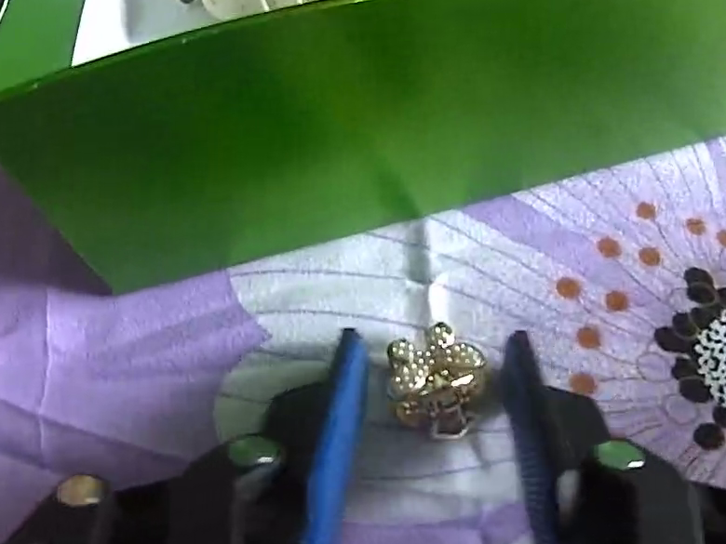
Q1. In photo terms, if a rope tied to the green box @ 211,146 is pulled rightwards, does the green box @ 211,146 move toward the centre or away from the centre?
A1. toward the centre

Q2. If you covered the left half of this photo with your hand, would most of the green box @ 211,146 still be visible?
A2. no

